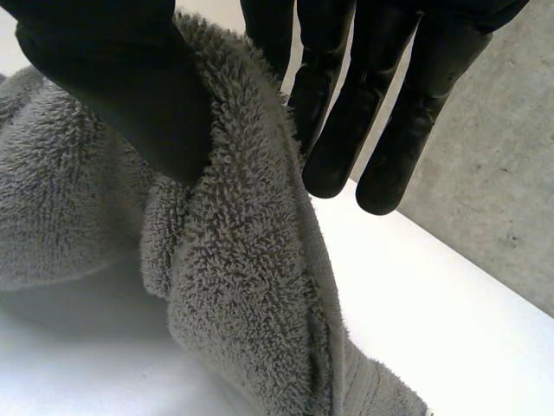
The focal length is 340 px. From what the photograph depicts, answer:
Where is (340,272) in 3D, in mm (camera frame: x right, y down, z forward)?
(87, 88, 449)

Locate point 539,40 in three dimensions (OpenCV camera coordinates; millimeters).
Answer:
(409, -253, 520)

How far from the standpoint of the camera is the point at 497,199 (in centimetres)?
58.5

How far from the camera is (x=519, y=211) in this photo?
0.566m

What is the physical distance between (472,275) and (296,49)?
618 mm

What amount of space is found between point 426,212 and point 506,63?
284 millimetres

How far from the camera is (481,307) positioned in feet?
1.653

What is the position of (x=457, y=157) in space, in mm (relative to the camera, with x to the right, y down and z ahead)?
(335, -87, 619)

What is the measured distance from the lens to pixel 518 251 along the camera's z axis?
57.4 cm

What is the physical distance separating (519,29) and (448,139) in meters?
0.194

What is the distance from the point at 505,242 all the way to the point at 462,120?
0.738 feet

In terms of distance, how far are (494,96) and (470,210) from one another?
198 millimetres

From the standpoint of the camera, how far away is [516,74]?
54.4 cm

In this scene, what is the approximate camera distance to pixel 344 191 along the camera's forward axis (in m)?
0.691

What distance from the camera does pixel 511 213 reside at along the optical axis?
57.4 cm

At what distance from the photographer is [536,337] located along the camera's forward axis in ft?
1.610

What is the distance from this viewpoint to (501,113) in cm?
56.5

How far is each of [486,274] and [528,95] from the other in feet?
1.000
